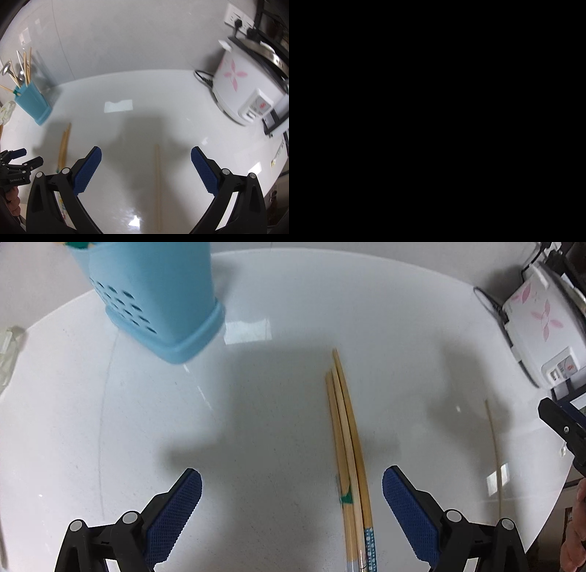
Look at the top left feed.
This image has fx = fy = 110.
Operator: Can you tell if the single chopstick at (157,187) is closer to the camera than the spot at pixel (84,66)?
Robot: Yes.
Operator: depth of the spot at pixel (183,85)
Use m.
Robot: 0.341
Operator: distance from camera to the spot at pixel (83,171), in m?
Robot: 0.071
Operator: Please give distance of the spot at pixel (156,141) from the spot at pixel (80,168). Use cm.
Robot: 18.4
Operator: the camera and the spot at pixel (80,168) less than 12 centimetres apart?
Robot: Yes.
